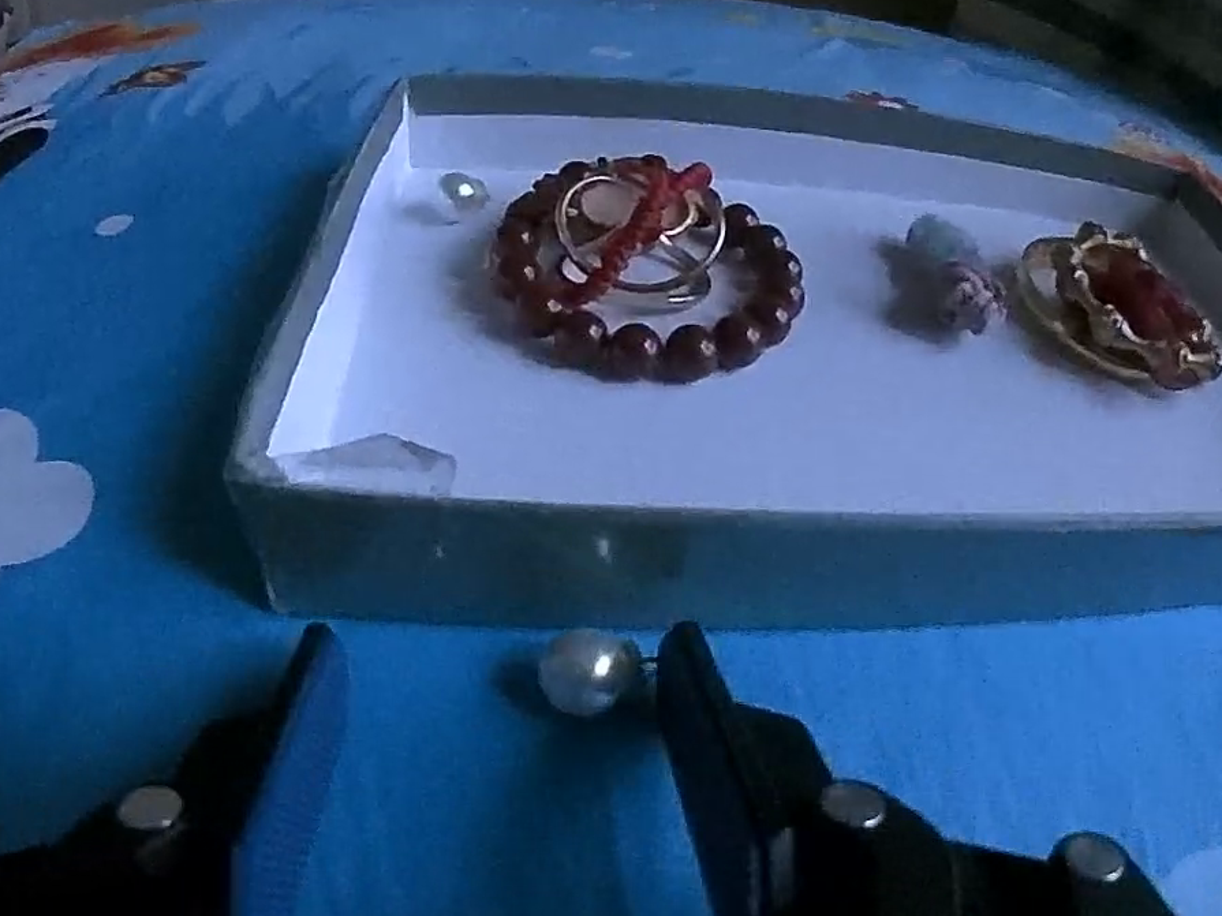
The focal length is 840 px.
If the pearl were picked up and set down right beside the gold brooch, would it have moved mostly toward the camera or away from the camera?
Away from the camera
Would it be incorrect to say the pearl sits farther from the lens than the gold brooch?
Yes
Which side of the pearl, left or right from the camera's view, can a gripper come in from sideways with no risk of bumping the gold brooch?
Left
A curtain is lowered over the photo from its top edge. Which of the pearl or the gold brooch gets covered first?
The gold brooch
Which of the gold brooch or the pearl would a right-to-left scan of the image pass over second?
The pearl
